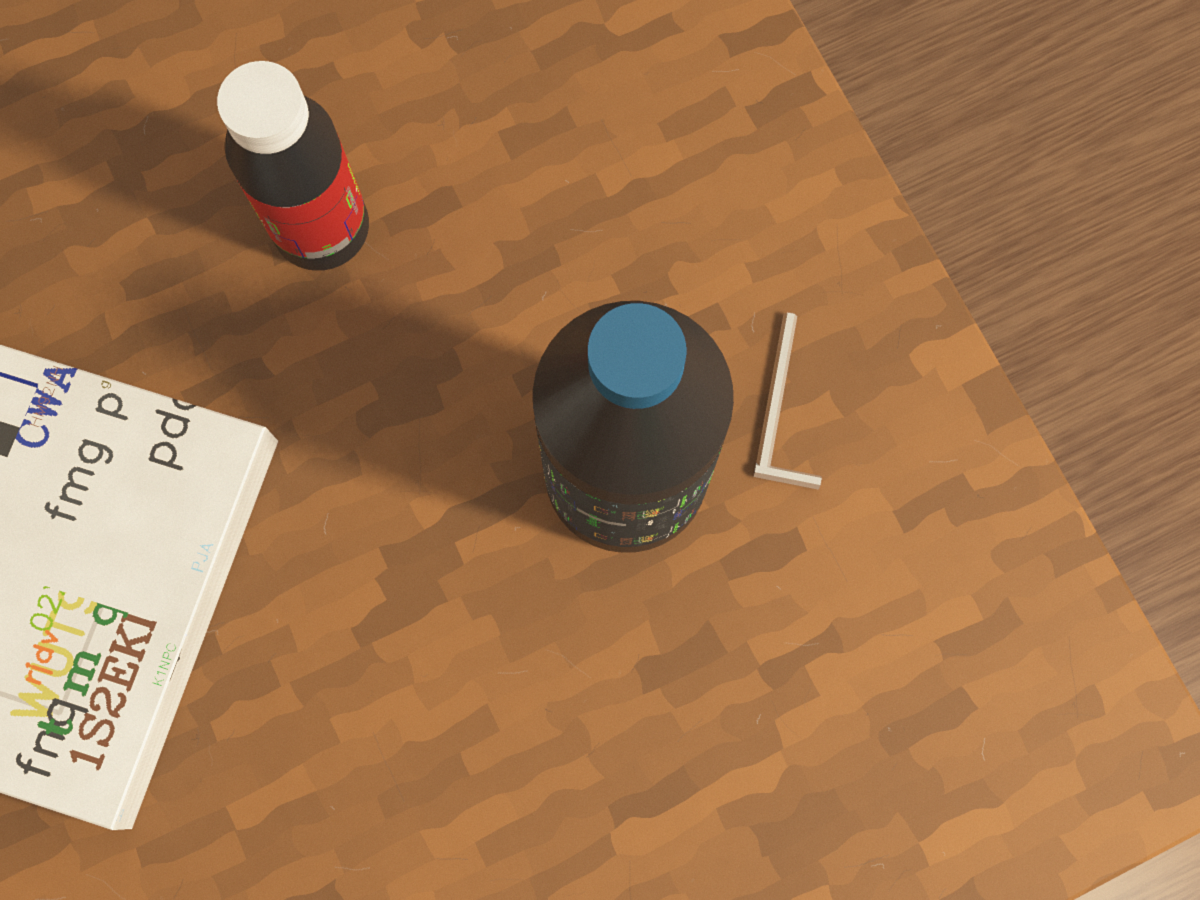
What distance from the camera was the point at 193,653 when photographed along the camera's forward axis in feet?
1.913

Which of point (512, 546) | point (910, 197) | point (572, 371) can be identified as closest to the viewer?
point (572, 371)

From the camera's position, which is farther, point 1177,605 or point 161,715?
point 1177,605

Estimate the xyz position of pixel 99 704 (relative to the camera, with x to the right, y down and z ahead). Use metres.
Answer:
(-0.193, 0.098, 0.560)

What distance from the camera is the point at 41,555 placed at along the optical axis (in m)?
0.574

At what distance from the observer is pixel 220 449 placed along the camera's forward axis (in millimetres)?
584

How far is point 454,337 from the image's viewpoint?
24.46 inches

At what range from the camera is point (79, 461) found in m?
0.582

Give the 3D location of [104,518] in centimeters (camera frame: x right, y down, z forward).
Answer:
(-19.7, 2.7, 57.7)

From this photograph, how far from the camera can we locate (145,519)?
577mm

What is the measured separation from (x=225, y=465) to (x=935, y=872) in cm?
32.4

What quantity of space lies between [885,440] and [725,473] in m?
0.069

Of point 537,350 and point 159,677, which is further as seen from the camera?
point 537,350

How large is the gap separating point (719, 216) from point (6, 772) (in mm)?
367

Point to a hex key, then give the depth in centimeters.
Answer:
[774,414], 60.8 centimeters

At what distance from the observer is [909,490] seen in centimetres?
60.6

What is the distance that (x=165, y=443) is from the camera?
23.00 inches

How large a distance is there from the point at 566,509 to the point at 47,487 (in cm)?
20.9
